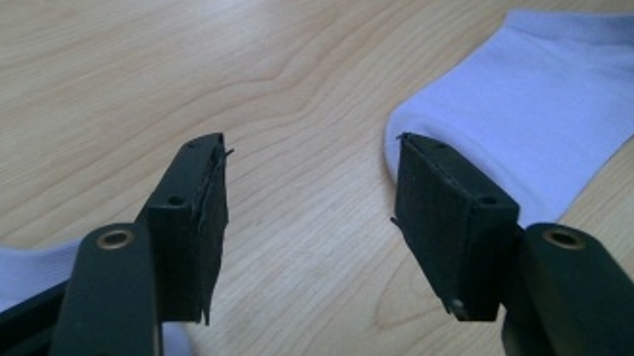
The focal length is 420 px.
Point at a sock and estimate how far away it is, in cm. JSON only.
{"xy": [542, 102], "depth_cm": 21.1}
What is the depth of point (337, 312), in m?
0.155
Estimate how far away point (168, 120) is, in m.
0.203
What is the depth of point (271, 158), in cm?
19.2
